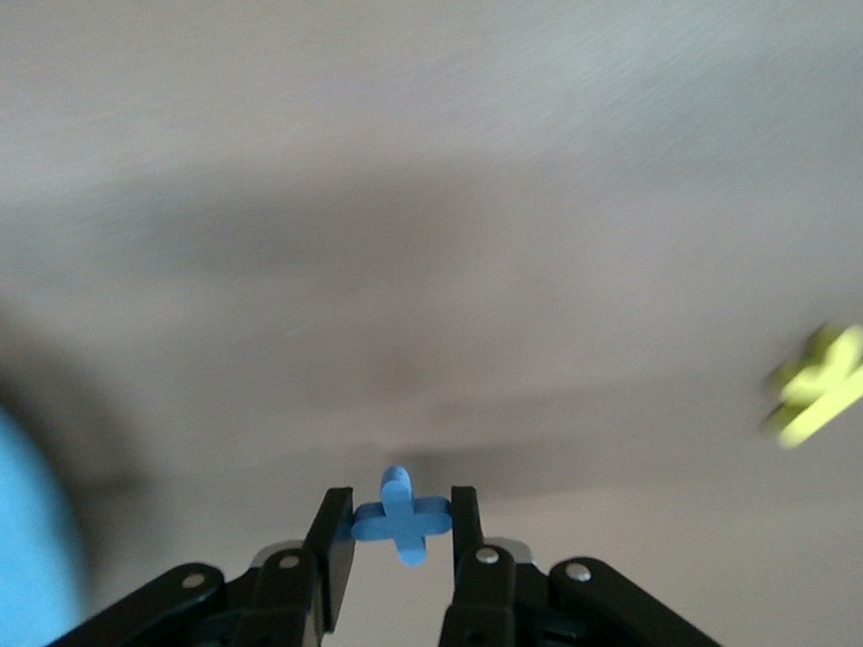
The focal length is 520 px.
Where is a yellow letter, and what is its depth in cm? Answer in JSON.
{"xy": [821, 390], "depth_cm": 16.1}
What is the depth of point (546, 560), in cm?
19.1
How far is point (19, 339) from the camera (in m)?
0.167
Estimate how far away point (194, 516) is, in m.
0.187
